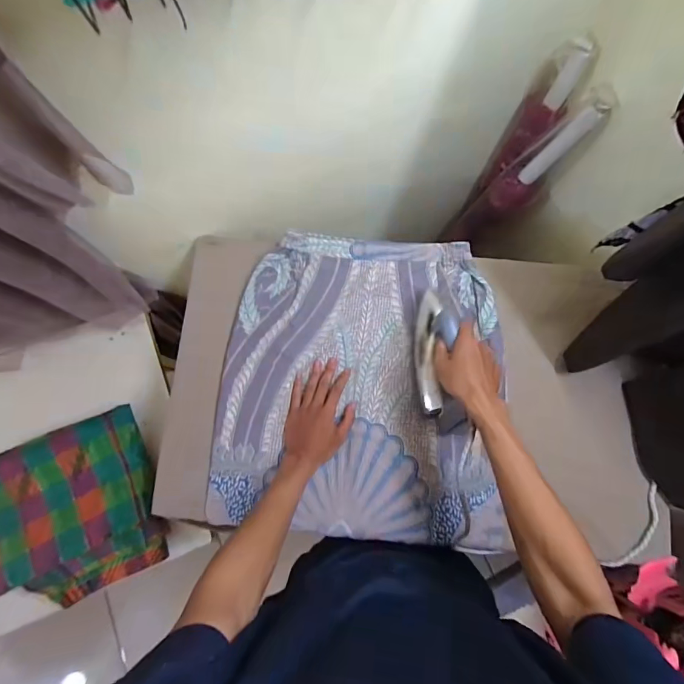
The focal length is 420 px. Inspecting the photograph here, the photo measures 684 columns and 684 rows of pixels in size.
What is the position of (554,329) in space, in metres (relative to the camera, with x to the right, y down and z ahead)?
(0.370, -0.020, 0.711)

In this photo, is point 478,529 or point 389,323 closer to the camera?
point 478,529

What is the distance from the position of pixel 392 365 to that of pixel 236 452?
281 millimetres

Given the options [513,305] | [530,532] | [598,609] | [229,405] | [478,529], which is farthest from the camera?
[513,305]

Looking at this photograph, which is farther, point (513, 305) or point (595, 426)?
point (513, 305)

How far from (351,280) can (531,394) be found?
1.252 feet

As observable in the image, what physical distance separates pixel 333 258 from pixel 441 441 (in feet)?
1.167

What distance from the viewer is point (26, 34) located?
0.374m

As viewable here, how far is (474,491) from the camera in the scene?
62.3 centimetres

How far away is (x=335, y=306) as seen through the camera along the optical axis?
0.707 m

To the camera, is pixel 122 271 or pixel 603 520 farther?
pixel 122 271

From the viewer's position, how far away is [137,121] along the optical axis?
0.521 m

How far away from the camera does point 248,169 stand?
0.697 metres

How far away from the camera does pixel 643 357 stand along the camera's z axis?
0.637 m

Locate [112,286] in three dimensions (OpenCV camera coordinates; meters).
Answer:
(-0.396, -0.096, 0.732)

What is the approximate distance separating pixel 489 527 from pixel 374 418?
23.1 cm

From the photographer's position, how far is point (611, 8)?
1.941ft

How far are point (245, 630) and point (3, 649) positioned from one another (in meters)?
1.629

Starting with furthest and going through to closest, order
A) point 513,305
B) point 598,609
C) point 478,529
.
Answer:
1. point 513,305
2. point 478,529
3. point 598,609

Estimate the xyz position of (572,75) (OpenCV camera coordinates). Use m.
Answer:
(0.372, -0.429, 0.665)

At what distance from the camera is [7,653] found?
1.395 metres

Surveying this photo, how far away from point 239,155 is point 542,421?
68.1 centimetres

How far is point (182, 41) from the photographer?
47.2 centimetres
